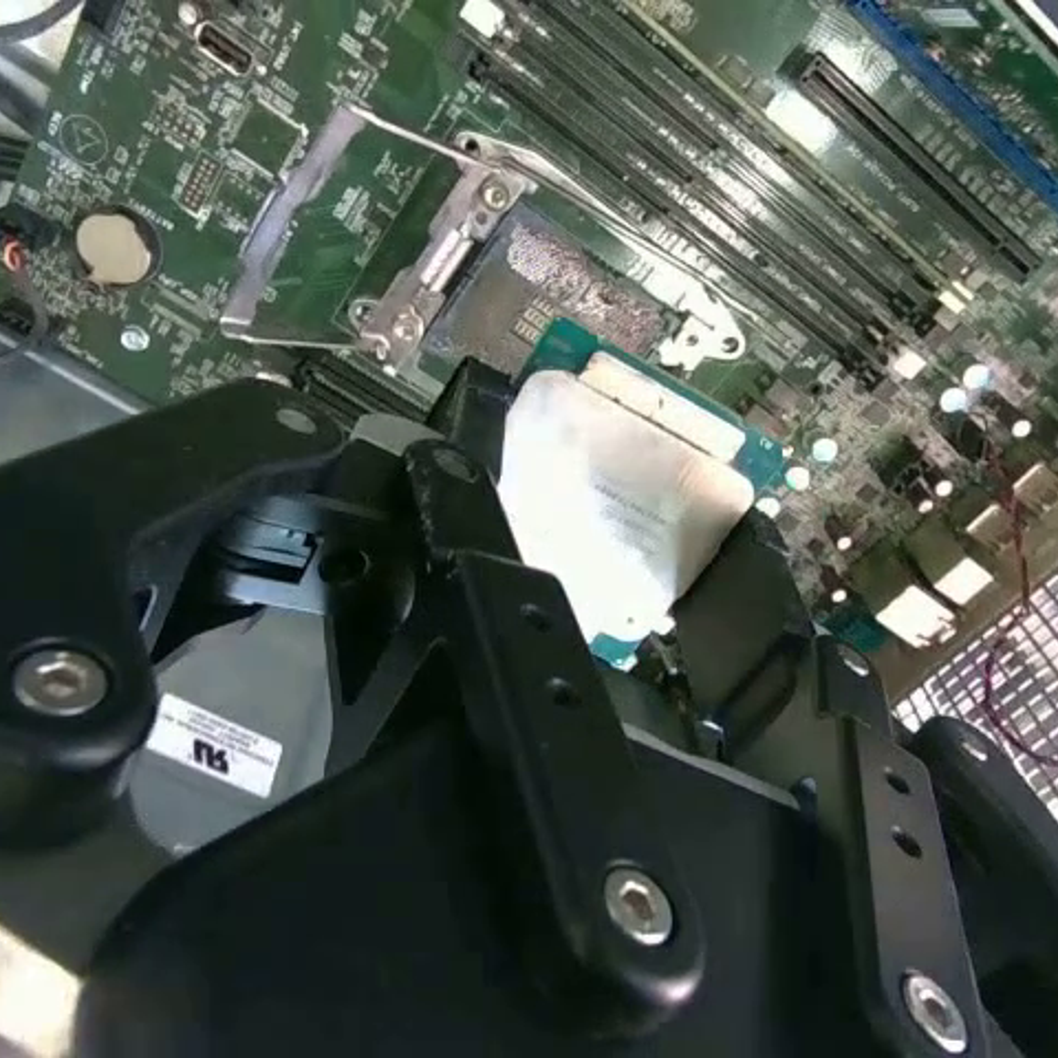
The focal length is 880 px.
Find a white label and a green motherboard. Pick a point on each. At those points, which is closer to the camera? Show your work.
White label: pixel (192, 737), depth ≈ 19.6 cm
Green motherboard: pixel (898, 199), depth ≈ 24.5 cm
Compare the depths: 19.6 < 24.5
Answer: white label
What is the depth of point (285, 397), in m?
0.111
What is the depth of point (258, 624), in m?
0.236
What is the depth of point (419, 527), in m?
0.101
